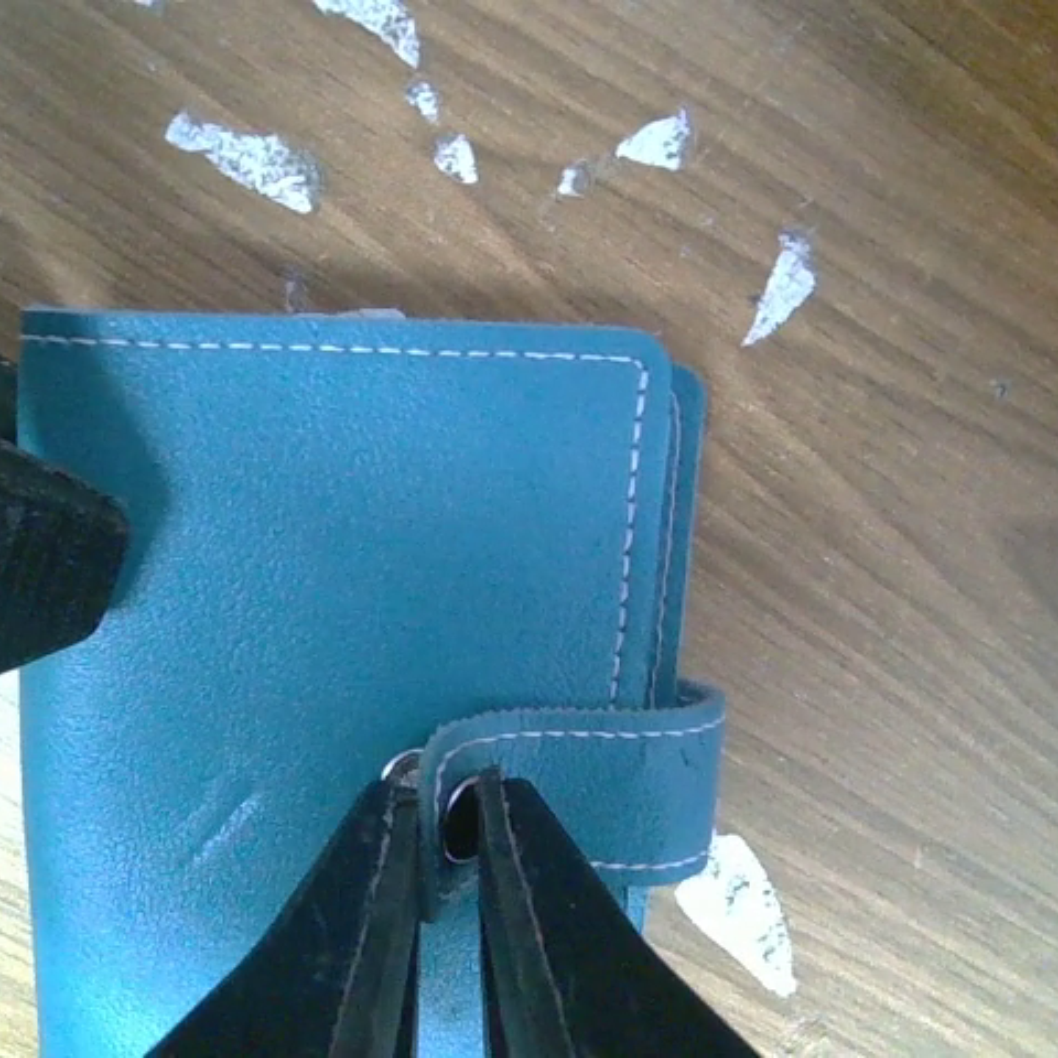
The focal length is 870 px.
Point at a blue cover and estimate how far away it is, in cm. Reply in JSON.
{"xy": [411, 530], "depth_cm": 9.2}
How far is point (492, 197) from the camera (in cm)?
10.7
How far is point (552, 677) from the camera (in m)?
0.096
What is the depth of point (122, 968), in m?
0.100
